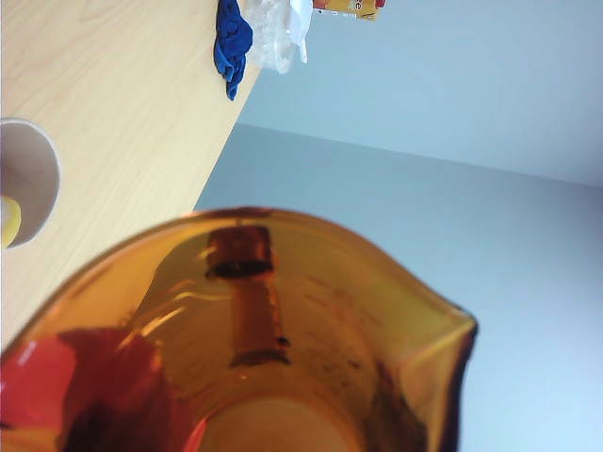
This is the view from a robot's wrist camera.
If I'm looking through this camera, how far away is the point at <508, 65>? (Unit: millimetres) roughly 1775 millimetres
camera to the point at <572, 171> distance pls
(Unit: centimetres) roughly 208.6 centimetres
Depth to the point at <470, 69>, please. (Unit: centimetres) roughly 183.5 centimetres
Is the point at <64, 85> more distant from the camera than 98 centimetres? no
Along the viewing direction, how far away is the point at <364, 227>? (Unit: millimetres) roughly 2013 millimetres
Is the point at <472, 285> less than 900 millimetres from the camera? no
